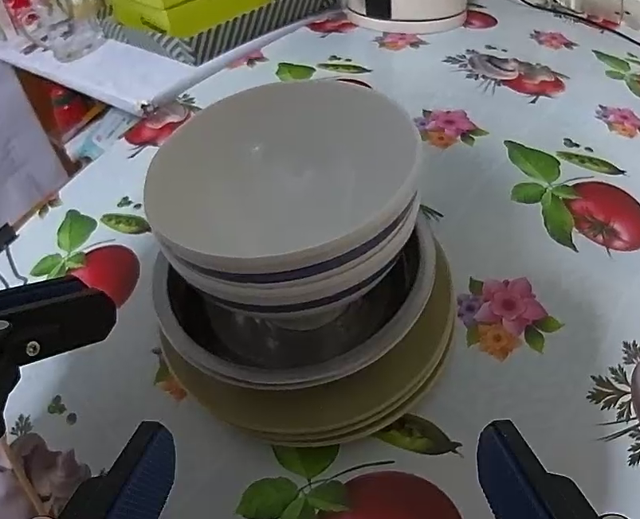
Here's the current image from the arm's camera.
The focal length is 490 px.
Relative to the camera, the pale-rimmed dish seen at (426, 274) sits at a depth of 20 cm.
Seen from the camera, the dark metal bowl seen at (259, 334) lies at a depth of 21 cm.
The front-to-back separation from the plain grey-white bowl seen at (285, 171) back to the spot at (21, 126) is 76 cm.
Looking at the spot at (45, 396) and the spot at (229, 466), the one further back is the spot at (45, 396).
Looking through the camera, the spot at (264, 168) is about 21 cm away.
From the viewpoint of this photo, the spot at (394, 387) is 20 cm away.
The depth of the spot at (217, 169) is 20 cm.
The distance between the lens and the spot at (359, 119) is 20 cm.
